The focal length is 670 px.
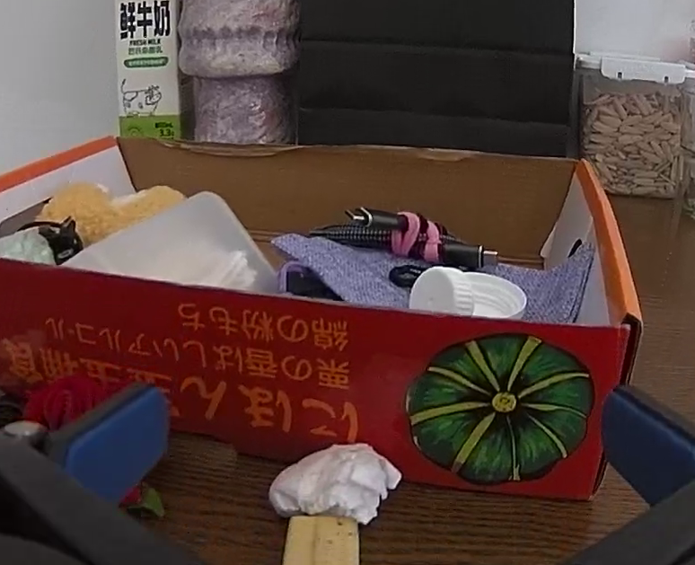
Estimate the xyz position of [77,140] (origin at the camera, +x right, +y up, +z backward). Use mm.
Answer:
(-374, 189, -854)

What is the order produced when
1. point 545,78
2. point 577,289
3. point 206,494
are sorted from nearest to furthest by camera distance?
point 206,494 → point 577,289 → point 545,78

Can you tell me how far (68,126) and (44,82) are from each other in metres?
0.07

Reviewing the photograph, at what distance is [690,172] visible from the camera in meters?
0.51

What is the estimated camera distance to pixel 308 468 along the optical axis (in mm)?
211

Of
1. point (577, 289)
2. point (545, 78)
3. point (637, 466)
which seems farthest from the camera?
point (545, 78)

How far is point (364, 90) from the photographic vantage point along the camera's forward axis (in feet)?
1.99

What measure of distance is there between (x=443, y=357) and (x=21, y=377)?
0.18m

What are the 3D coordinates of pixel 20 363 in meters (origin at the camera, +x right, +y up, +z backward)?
(-0.139, -0.036, -0.259)

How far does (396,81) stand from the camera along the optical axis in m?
0.59

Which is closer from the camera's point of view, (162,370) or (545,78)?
(162,370)

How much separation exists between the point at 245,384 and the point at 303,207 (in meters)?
0.24

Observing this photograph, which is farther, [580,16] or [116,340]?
[580,16]

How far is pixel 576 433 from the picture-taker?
0.20 meters

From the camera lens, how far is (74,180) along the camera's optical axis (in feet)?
1.36

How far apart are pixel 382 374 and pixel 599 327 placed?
0.227 ft

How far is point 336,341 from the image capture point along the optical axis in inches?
8.30

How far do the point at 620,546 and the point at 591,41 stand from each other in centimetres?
66.9

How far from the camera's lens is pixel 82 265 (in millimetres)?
247

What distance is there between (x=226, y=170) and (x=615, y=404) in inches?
14.56

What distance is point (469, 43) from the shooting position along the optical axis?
0.56 metres

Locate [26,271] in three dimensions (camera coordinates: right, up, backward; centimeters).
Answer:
(-12.3, 0.2, -23.5)

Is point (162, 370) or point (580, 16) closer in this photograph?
point (162, 370)
